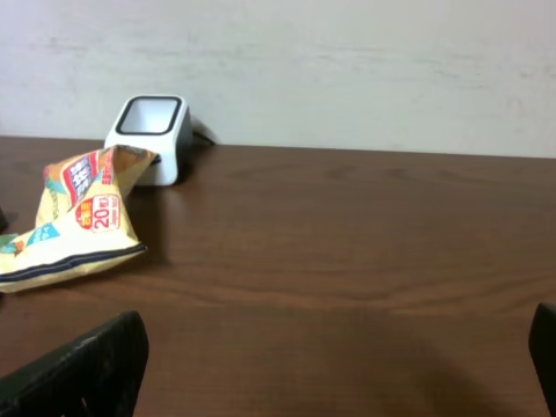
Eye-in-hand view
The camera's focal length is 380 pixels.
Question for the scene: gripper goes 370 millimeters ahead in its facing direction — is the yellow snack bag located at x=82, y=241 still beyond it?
No.
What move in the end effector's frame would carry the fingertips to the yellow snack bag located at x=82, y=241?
204 millimeters to the left, 80 millimeters down and 191 millimeters forward.
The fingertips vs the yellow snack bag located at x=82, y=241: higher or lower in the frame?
Lower.
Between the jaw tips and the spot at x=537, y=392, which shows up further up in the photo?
The jaw tips.
